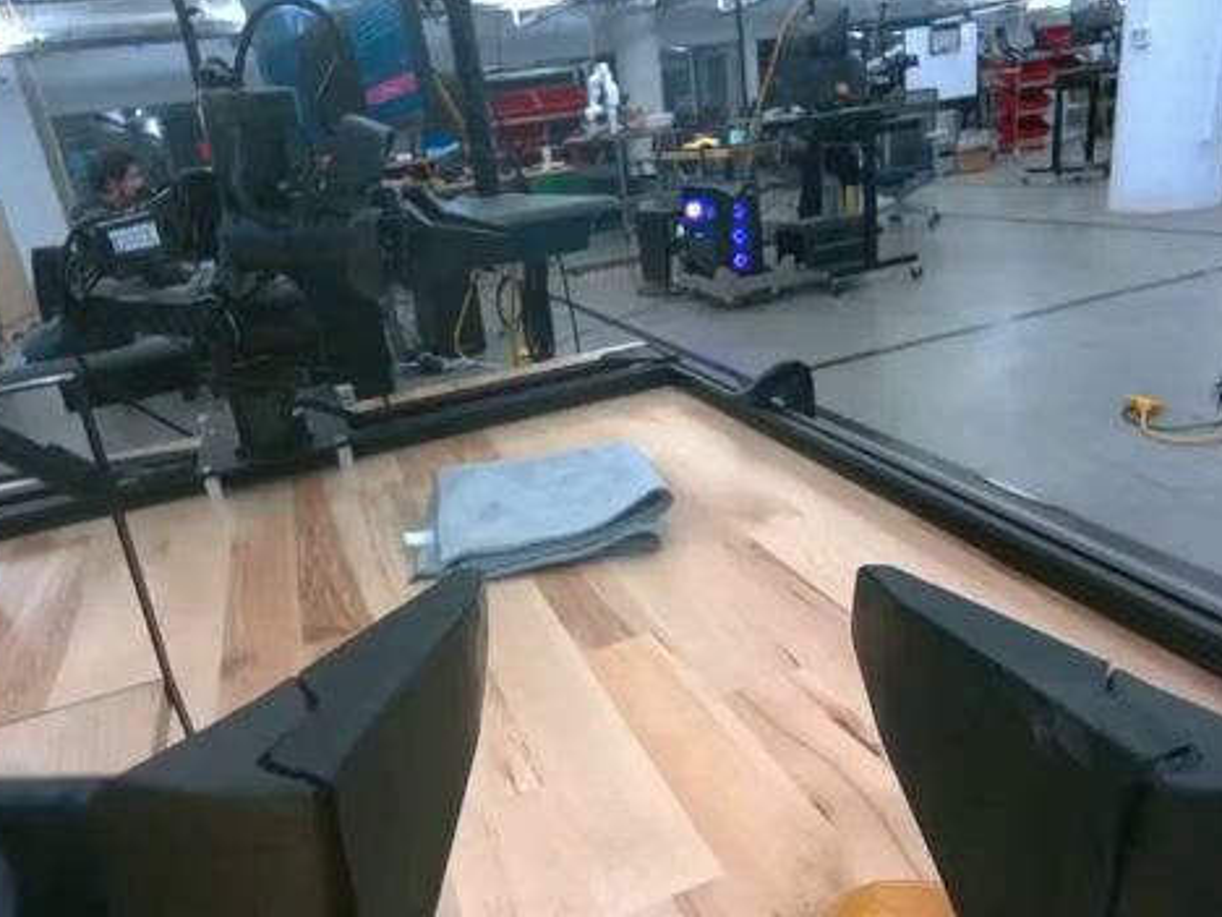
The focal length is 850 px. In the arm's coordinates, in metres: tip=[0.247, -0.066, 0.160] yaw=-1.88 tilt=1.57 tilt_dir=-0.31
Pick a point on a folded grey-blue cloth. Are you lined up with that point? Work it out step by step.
Folded grey-blue cloth: pixel (533, 508)
Going straight down, the gripper lands: below the image
Gap right in the image ≈ -0.062 m
Gap up in the image ≈ 0.408 m
Image right, in the arm's axes = (cos(yaw), sin(yaw)) = (cos(-1.88), sin(-1.88)) = (-0.304, -0.953)
Image up, in the arm's axes = (-sin(yaw), cos(yaw)) = (0.953, -0.304)
Move = gap right * image right + gap up * image up = -0.062 * (-0.304, -0.953) + 0.408 * (0.953, -0.304) = (0.408, -0.065) m
Target = tip + move = (0.247, -0.066) + (0.408, -0.065) = (0.655, -0.131) m
Length of the move = sqrt(0.408^2 + (-0.065)^2) = 0.413 m
Lined up (within 0.02 m)? 0.413 >= 0.02, so no
